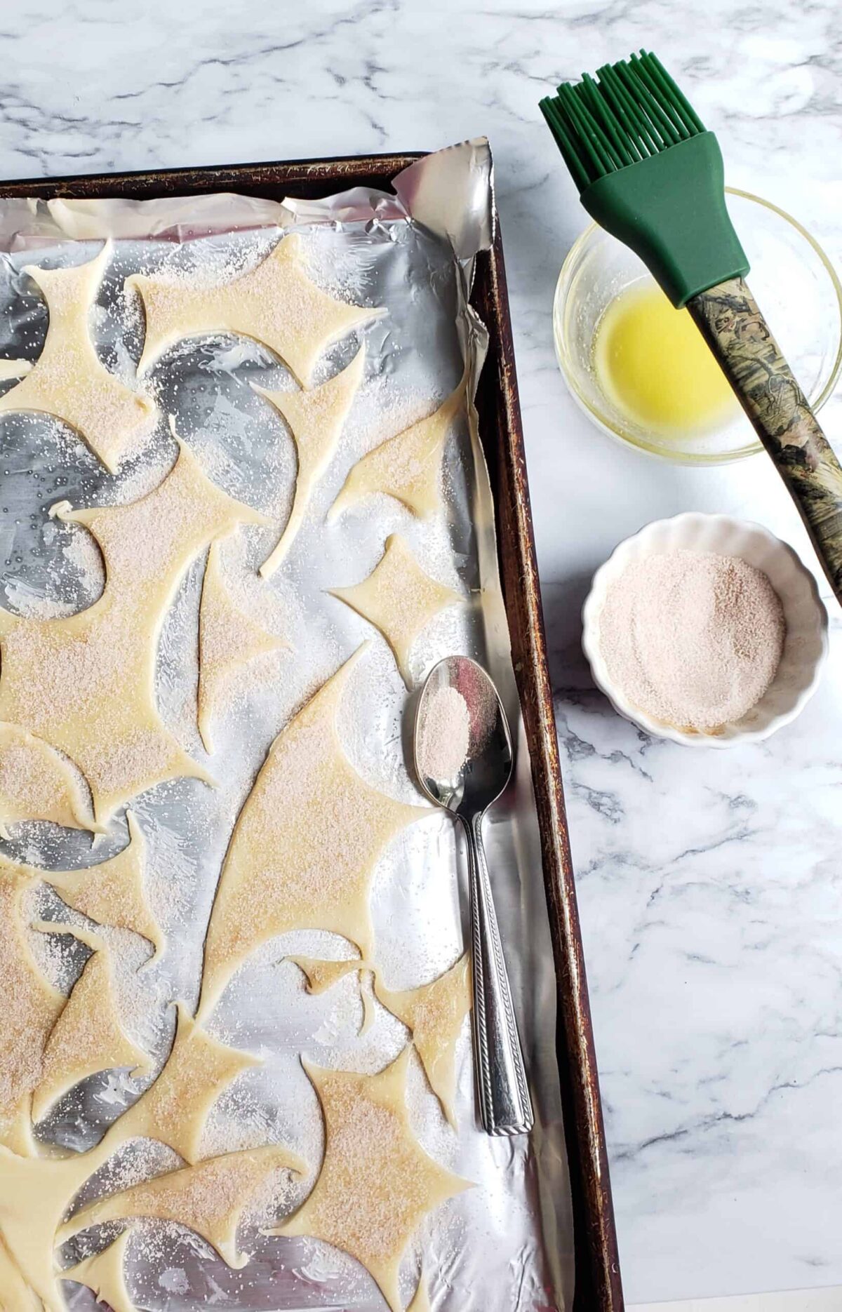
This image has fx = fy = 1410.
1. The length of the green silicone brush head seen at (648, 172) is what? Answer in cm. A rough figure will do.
~8 centimetres
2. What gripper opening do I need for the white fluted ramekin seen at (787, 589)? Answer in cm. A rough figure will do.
~8 centimetres
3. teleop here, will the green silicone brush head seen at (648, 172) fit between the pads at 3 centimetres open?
nope
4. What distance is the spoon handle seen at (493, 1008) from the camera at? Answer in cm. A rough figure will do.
~42 centimetres
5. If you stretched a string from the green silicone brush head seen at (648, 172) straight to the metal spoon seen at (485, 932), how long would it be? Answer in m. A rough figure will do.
~0.24 metres
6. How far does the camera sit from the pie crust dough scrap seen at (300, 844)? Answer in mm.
~435 millimetres
